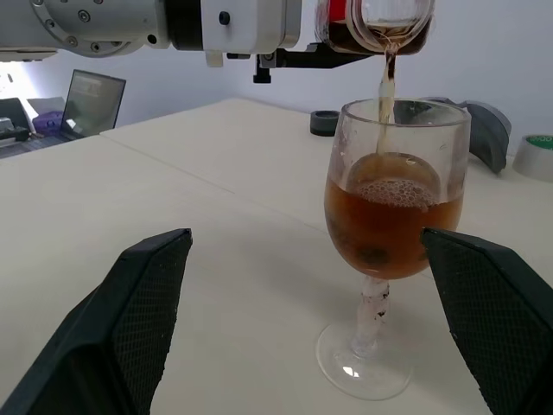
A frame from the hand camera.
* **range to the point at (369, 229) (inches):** 6.3
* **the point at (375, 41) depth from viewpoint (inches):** 6.1
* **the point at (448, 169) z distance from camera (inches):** 5.9
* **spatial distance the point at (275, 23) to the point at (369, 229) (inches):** 4.3
